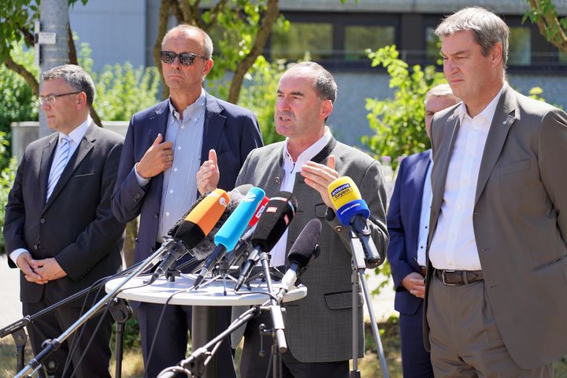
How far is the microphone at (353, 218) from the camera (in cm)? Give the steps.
Edge pixels: (334, 180), (379, 263)
Physical span across the line of sight ≈ 38.7 cm
Span in pixels = √((379 - 334)² + (263 - 180)²) = 94 px
Focal length ≈ 860 px
Depth = focal length × physical span / span in pixels = 860 × 38.7 / 94 = 354.1 cm
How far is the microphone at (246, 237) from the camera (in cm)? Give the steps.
Edge pixels: (268, 200), (228, 265)
Physical span across the line of sight ≈ 31.6 cm
Span in pixels = √((268 - 228)² + (265 - 200)²) = 76 px
Depth = focal length × physical span / span in pixels = 860 × 31.6 / 76 = 357.6 cm
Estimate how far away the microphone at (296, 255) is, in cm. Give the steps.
Edge pixels: (320, 223), (276, 298)
Physical span across the line of sight ≈ 34.5 cm
Span in pixels = √((320 - 276)² + (298 - 223)²) = 87 px
Depth = focal length × physical span / span in pixels = 860 × 34.5 / 87 = 341.0 cm
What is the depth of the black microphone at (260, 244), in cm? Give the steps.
Edge pixels: (290, 193), (235, 290)
Physical span across the line of sight ≈ 44.3 cm
Span in pixels = √((290 - 235)² + (290 - 193)²) = 112 px
Depth = focal length × physical span / span in pixels = 860 × 44.3 / 112 = 340.2 cm
